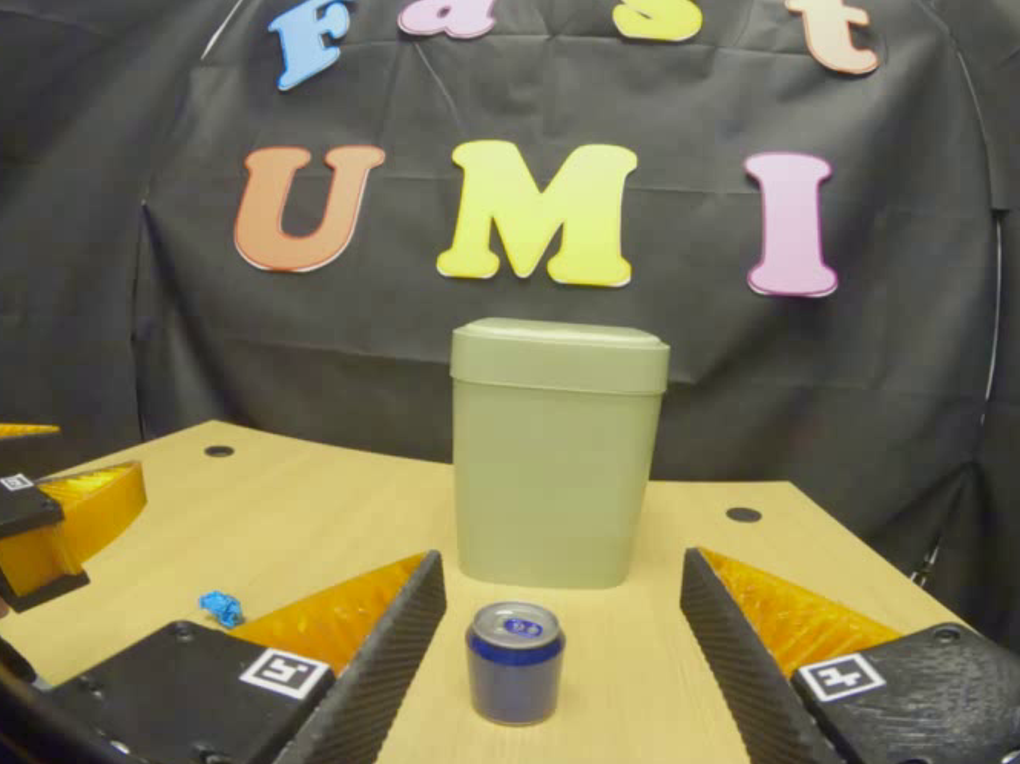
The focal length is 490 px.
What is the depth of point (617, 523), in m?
0.45
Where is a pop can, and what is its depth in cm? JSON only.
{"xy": [514, 666], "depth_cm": 21.6}
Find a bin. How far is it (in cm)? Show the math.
Position in the image: (557, 450)
Opposite edges: (452, 448), (651, 463)
Size in the image = sqrt((651 - 452)^2 + (463 - 448)^2) = 200 px
Real size: about 18.5 cm
Distance = focal length * real size / size in the image = 490 * 18.5 / 200 = 45.3 cm
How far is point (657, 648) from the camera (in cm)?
35.9
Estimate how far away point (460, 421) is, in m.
0.43
